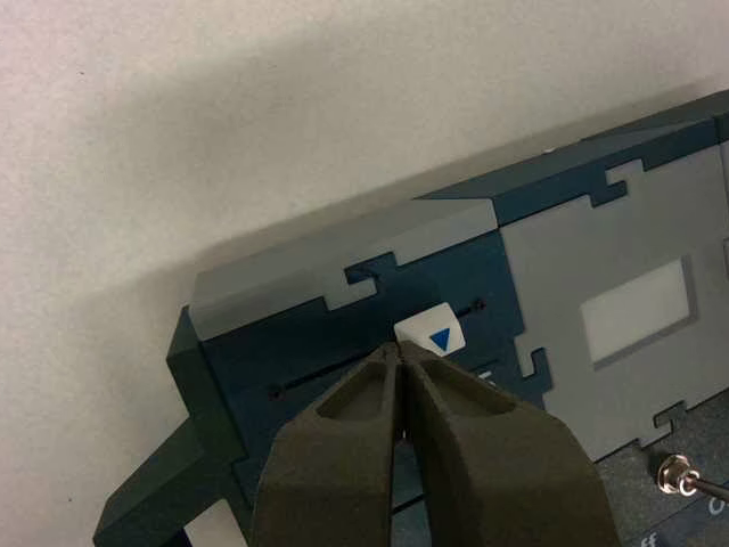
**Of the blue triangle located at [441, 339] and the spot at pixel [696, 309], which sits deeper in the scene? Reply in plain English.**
Comparing the spot at pixel [696, 309] and the blue triangle located at [441, 339], the more distant object is the spot at pixel [696, 309].

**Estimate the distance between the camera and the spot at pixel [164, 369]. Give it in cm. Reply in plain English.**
The estimated depth of the spot at pixel [164, 369] from the camera is 21.9 centimeters.

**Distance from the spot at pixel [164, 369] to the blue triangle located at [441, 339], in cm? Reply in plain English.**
As the crow flies, the blue triangle located at [441, 339] to the spot at pixel [164, 369] is 13.3 centimeters.

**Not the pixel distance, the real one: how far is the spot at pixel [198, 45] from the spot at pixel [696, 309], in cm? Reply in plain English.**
The actual distance between the spot at pixel [198, 45] and the spot at pixel [696, 309] is close to 22.9 centimeters.

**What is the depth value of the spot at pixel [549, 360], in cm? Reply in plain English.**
In this image, the depth of the spot at pixel [549, 360] is roughly 17.4 centimeters.

